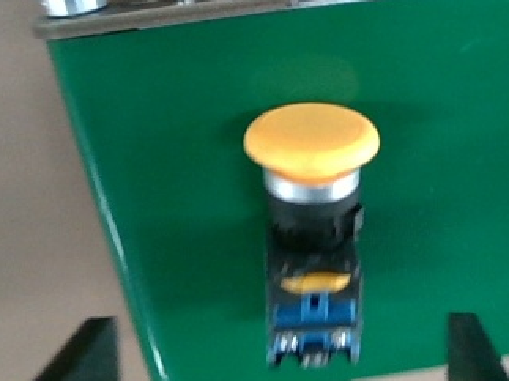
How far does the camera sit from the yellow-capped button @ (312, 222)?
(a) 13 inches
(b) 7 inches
b
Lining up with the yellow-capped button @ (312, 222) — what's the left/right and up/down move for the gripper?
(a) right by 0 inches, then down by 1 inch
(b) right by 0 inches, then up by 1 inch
b
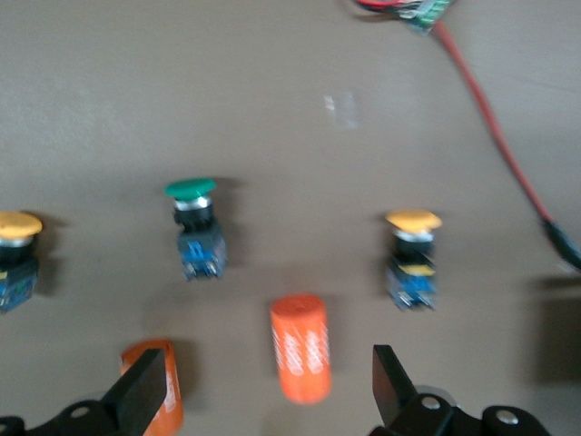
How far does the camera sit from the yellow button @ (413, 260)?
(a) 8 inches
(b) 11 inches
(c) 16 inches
b
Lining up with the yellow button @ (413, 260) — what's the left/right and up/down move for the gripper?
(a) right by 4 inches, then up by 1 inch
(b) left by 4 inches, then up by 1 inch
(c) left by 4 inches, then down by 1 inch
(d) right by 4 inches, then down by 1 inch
a
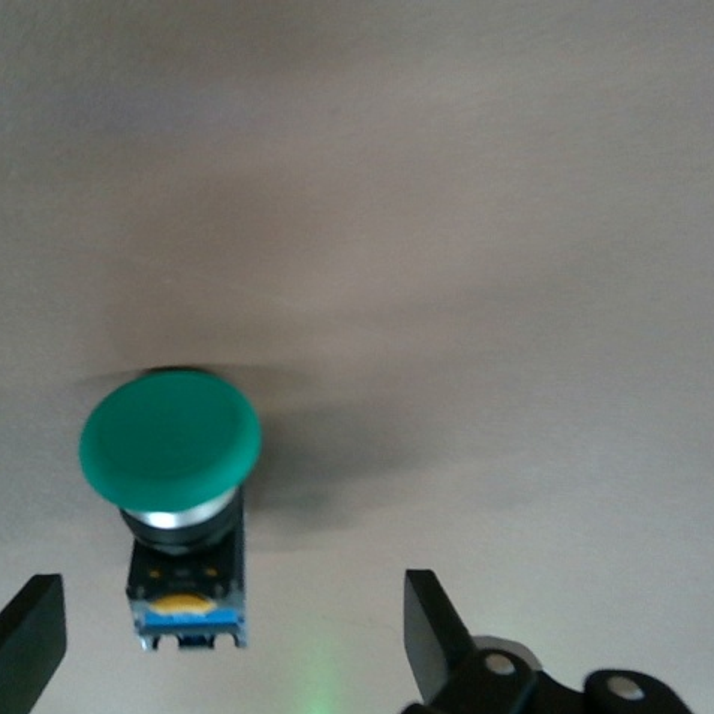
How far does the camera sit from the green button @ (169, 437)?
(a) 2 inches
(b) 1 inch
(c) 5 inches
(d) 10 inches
c
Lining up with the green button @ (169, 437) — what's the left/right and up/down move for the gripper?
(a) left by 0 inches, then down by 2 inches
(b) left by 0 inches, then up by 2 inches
b
